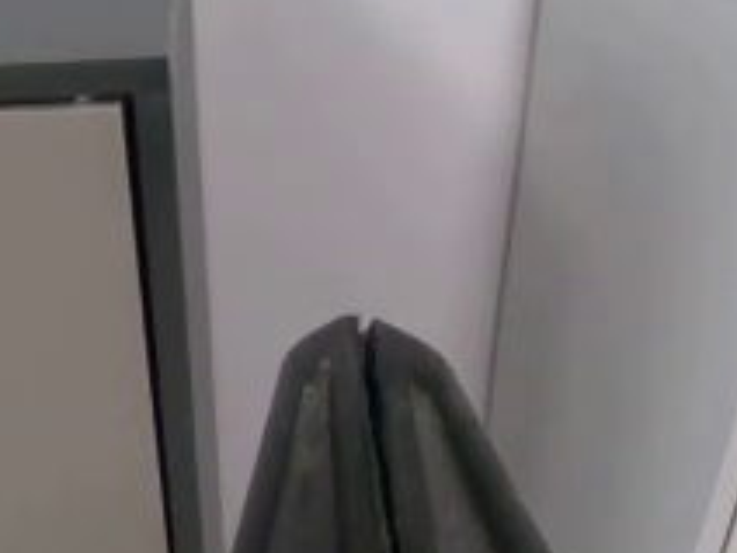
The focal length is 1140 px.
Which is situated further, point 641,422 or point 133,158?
point 641,422

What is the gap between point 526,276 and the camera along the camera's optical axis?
651mm

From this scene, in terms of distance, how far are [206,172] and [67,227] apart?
12.36 inches

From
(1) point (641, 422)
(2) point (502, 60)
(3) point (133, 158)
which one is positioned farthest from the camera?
(2) point (502, 60)

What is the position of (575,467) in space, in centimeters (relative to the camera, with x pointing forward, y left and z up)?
(56.2, -10.1, -9.5)

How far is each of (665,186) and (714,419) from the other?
9.4 cm

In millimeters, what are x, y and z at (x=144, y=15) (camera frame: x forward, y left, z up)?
(339, 66, 76)

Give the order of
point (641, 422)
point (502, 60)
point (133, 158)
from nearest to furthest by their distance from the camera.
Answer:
point (133, 158), point (641, 422), point (502, 60)

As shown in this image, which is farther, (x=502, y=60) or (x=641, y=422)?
(x=502, y=60)

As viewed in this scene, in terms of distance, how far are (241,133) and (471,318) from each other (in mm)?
186

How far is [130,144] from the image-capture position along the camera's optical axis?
0.321m

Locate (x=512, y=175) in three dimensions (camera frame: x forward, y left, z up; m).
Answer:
(0.661, -0.080, 0.055)

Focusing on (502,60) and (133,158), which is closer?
(133,158)

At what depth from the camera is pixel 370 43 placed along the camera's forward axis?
610 mm

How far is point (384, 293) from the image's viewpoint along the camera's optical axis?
692 millimetres

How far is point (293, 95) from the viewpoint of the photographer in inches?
24.40

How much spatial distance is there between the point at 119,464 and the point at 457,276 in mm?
349

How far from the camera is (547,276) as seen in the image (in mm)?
604

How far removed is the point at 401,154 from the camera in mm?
645

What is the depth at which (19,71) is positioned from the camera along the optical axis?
308mm

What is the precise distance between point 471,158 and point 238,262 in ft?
0.478

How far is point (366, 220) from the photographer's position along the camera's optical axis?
2.181 ft

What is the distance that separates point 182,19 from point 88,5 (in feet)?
0.252
